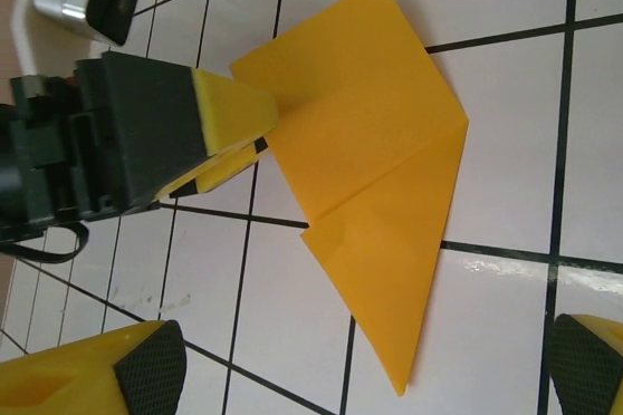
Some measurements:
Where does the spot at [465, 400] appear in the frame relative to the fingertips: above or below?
below
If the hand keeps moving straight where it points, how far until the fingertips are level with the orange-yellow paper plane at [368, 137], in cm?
~14.0 cm
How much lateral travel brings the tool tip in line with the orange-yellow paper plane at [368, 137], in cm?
0.3 cm to the right
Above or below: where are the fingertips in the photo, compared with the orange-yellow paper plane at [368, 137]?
below
